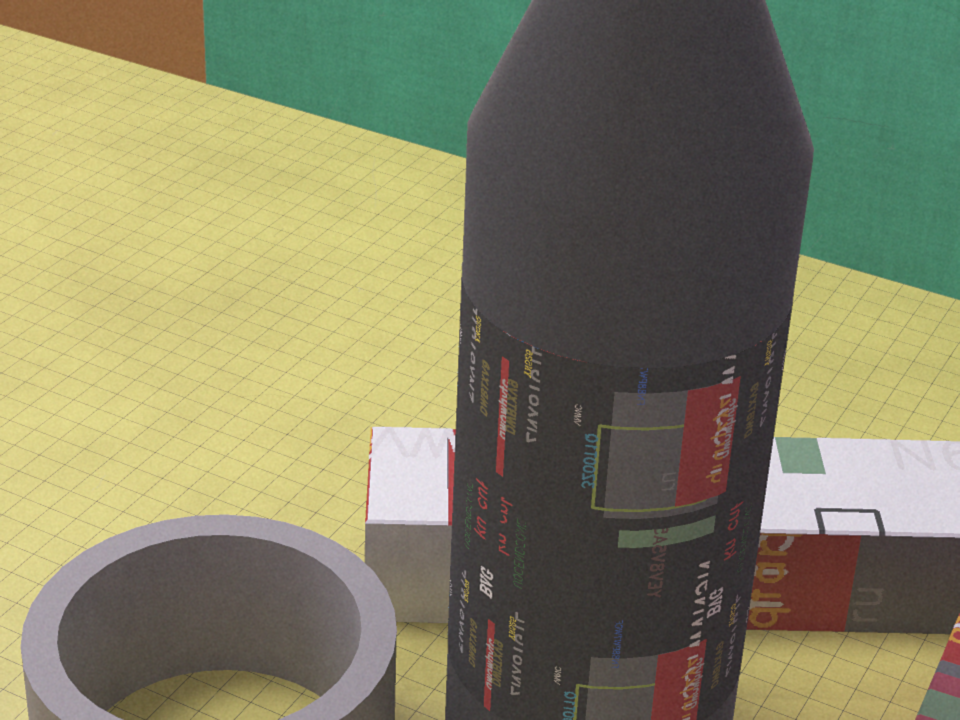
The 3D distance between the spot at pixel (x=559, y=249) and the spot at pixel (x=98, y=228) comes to 38.9 cm.
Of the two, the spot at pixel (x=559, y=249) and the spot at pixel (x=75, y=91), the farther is the spot at pixel (x=75, y=91).
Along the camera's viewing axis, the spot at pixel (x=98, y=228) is 77.6 cm out.
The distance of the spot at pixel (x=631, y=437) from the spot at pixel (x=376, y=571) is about 15.5 cm.
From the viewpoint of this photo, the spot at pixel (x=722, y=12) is 41.2 cm away.
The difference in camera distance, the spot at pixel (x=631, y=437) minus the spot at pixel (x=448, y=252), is -32.7 cm.
